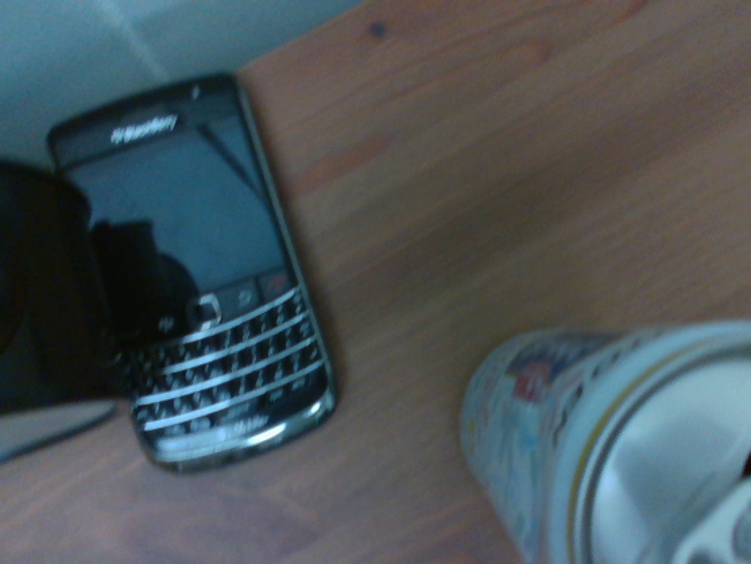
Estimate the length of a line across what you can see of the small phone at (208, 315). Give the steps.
Actual size ≈ 13.0 cm
Edge pixels: (141, 95), (251, 452)
Apparent size = √((251 - 141)² + (452 - 95)²) = 374 px
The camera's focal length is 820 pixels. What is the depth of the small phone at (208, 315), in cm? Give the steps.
Depth = focal length × actual size / apparent size = 820 × 13.0 / 374 = 28.5 cm
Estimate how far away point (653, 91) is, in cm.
30.8
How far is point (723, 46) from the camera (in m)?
0.310
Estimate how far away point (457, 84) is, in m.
0.304
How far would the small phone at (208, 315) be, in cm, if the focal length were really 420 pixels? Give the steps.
Depth = focal length × actual size / apparent size = 420 × 13.0 / 374 = 14.6 cm
